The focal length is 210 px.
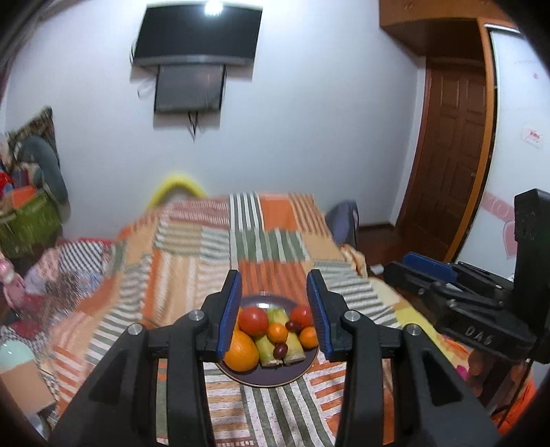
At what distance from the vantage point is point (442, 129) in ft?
4.516

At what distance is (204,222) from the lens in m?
0.565

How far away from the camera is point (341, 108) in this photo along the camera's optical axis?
136.7cm

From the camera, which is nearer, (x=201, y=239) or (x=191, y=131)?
(x=201, y=239)

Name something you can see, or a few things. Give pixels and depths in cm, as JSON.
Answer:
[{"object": "wooden door", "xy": [450, 154], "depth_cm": 135.3}, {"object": "bed", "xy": [261, 248], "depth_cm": 55.7}, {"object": "plate", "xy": [268, 380], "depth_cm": 25.8}]

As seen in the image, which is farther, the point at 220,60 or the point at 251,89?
the point at 251,89

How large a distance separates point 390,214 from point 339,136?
3.958 ft

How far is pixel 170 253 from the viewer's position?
1.510 ft

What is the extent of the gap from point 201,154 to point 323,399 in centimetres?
130.5

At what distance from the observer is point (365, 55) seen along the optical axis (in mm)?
1197

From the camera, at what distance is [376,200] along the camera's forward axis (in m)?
1.944

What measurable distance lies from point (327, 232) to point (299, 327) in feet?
1.438

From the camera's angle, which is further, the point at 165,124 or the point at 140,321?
the point at 165,124

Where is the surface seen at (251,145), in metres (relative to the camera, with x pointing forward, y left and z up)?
(1.294, 0.153, 0.488)

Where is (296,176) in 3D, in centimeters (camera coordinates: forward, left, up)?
(151.1, -15.2, 33.2)

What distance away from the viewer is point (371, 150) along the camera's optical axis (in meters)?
1.643

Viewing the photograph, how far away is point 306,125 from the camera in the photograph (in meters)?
1.350

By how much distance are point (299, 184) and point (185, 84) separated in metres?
1.049
